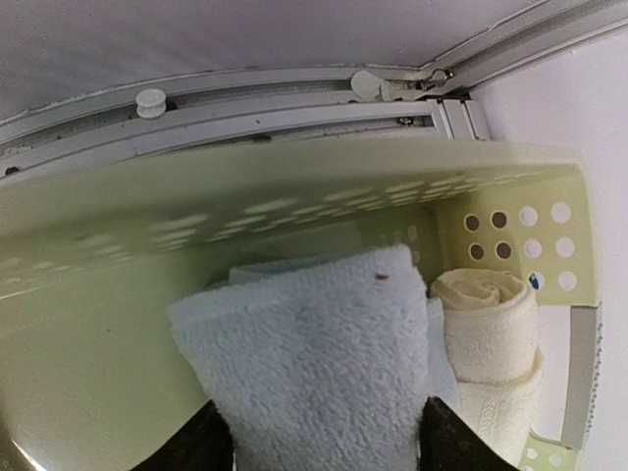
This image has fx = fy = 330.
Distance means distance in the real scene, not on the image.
The distance separating the point at (247, 414) and the point at (330, 132) is roughly 14.6 cm.
A straight line from the point at (333, 453) to the point at (202, 97) would be 17.7 cm long.
From the point at (546, 446) to the point at (401, 69) it is 27.3 cm.
The distance between the lens and the point at (330, 132) is 17.1 cm.
The camera sees the point at (108, 136) at a depth of 13.7 cm.
The distance from the camera to the point at (247, 414) is 6.5 cm.
